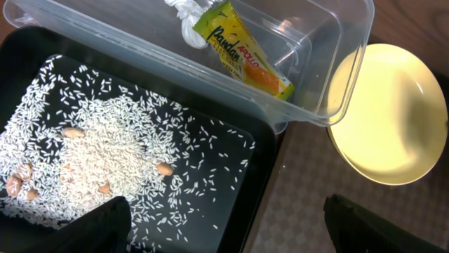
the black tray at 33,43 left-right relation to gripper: Left.
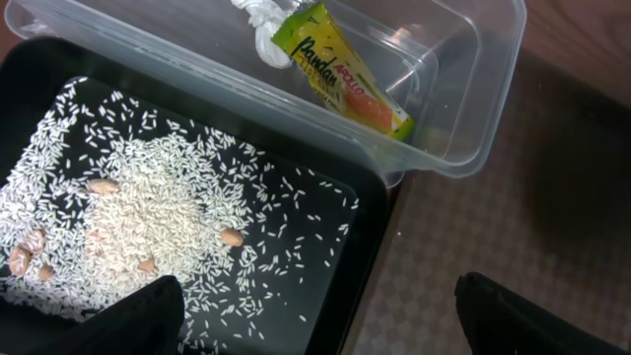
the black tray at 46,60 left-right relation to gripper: Left.
